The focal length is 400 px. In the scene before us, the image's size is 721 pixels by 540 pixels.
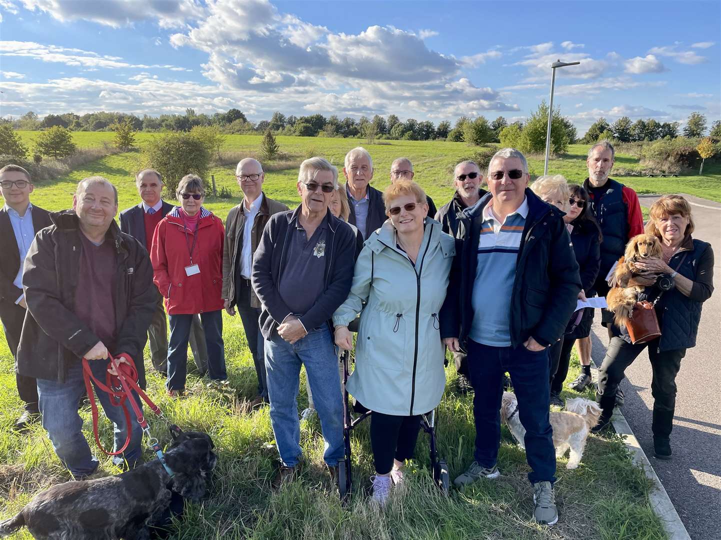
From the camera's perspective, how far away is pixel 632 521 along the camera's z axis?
2.71 meters

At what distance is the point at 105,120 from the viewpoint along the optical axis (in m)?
75.6

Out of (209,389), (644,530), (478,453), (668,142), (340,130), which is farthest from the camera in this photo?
(340,130)

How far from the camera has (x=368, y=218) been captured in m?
4.47

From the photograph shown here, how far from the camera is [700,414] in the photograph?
13.8 ft

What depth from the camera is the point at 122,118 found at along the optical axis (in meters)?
70.0

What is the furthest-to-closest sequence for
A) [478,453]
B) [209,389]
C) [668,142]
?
[668,142] → [209,389] → [478,453]

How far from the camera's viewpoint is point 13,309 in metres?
3.98

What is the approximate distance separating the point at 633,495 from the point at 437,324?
2.03 metres

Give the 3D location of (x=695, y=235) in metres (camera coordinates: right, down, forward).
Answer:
(10.73, -1.10, 12.87)

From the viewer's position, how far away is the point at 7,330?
13.4 ft

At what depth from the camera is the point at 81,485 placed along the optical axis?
7.80 ft

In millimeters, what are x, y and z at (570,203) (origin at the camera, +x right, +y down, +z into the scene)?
(2053, -649, 3936)

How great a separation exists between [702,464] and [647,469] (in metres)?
0.63

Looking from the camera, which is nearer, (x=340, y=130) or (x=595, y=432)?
(x=595, y=432)

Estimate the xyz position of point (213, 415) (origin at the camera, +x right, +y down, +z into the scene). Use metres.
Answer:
(-1.41, 1.39, 3.85)

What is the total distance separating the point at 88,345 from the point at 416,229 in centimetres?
232

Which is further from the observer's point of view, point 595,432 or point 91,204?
point 595,432

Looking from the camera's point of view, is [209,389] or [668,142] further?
[668,142]

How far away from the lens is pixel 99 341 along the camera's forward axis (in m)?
2.74

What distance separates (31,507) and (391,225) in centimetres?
266

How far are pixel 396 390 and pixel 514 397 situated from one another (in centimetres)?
151

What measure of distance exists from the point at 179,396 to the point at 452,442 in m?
2.90
